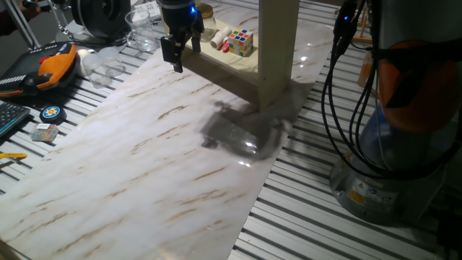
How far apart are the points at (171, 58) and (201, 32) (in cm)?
13.4
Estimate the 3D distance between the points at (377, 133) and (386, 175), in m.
0.09
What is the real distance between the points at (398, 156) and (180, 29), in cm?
53.1
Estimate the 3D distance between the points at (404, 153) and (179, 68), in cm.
52.7
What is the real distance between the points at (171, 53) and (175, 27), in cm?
5.7
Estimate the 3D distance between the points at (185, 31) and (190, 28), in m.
0.01
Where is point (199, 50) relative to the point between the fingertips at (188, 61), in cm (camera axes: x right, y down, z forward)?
2.8, -3.1, 1.6
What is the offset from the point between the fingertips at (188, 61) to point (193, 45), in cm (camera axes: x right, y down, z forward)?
1.3, -4.4, 1.3
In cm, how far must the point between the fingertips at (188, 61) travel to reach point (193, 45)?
4.8
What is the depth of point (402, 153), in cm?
65.5
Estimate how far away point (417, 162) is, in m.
0.65
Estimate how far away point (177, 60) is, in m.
0.78
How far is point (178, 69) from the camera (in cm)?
80.0
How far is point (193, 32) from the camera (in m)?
0.79
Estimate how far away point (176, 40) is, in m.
0.76
